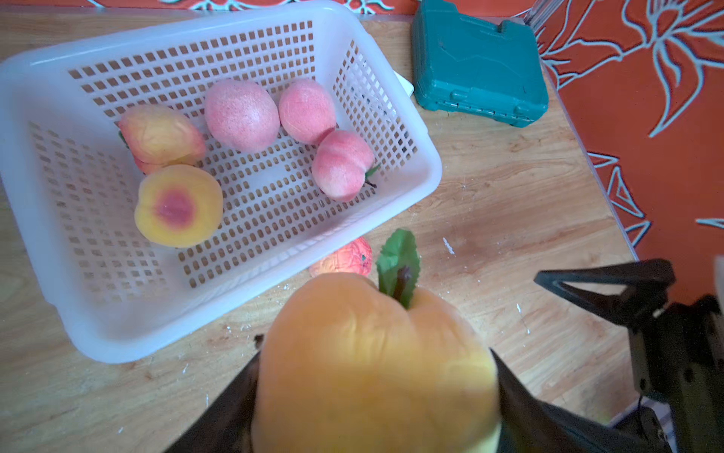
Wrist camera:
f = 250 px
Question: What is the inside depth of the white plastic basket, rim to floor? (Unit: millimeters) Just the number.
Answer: 98

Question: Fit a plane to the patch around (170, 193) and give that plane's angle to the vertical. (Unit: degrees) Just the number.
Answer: 71

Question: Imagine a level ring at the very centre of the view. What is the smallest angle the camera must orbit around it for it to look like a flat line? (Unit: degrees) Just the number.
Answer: 70

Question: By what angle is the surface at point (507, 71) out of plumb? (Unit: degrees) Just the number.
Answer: 90

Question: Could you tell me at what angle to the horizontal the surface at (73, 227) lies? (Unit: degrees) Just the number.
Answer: 74

